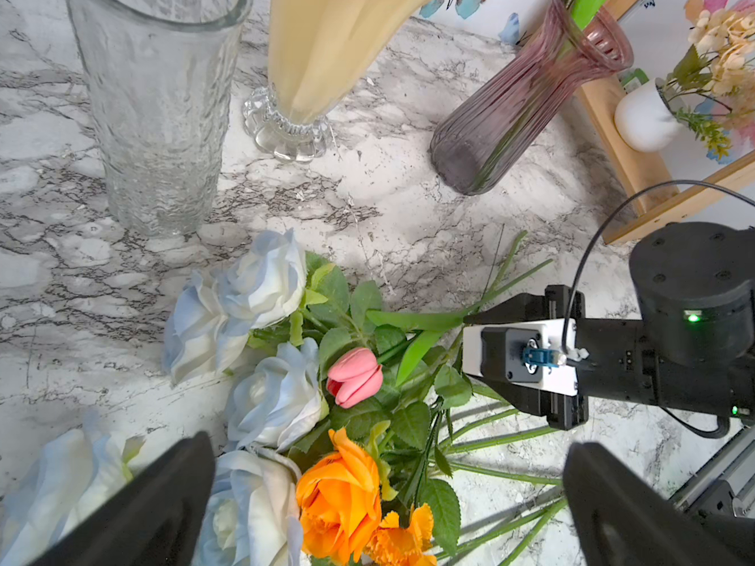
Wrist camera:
Input: If two balls were rolled at equal speed straight from the camera, one to the orange bloom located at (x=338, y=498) and one to the purple vase, which object would be hit later, the orange bloom or the purple vase?
Output: The purple vase
Input: A scanner reads this picture one horizontal line at a time, beginning with the bottom line. Which of the orange bloom or the purple vase does it reach first?
Output: The orange bloom
Input: Is nudging the purple vase to the right in the camera frame the way to close the gap between it and the gripper?
Output: No
Input: In the horizontal range covered by the orange bloom and the purple vase, is the purple vase at the left or right end?
Output: Right
Input: In a depth image where larger numbers mean farther from the camera, which would have the smaller value, the orange bloom or the purple vase?
Output: The orange bloom
Input: If your eyes travel down the frame, which of the orange bloom or the purple vase is the final one they meet?
Output: The orange bloom
